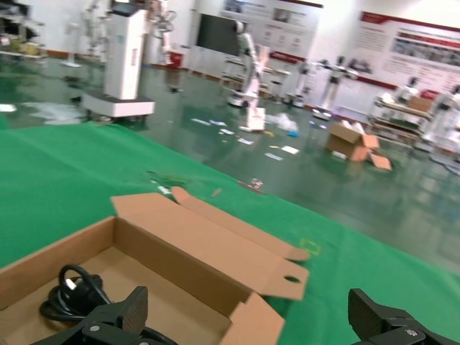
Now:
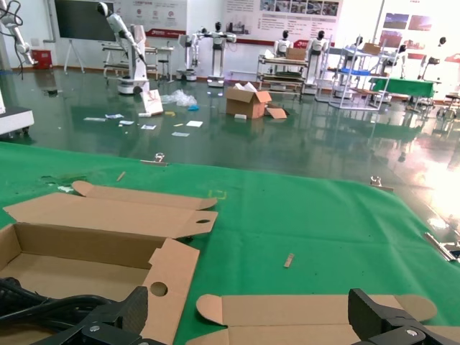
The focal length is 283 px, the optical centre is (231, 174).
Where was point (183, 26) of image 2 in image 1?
[305, 54]
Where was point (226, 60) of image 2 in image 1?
[338, 95]
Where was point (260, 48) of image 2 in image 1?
[379, 90]
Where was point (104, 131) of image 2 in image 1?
[204, 133]
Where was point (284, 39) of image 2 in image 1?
[410, 85]
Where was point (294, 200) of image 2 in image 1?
[401, 285]
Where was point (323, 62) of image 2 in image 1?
[451, 120]
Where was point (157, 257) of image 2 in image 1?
[239, 316]
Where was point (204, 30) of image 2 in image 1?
[325, 61]
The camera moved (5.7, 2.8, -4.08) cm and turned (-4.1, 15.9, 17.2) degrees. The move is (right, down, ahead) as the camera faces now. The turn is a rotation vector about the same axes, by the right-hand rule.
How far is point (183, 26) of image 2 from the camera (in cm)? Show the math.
In image 1: (305, 54)
Lens distortion: small
With the camera's turn undone = (305, 54) rotated by (4.1, -15.9, -17.2) degrees = (185, 26)
Shift in x = 185 - 183 = 2 px, too small to triangulate
Depth by eye ~ 525.1 cm
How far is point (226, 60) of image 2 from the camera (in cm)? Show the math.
In image 1: (338, 95)
Lens distortion: small
With the camera's turn undone = (338, 95) rotated by (4.1, -15.9, -17.2) degrees = (228, 61)
Shift in x = 228 - 226 = 2 px, too small to triangulate
Depth by eye ~ 553.2 cm
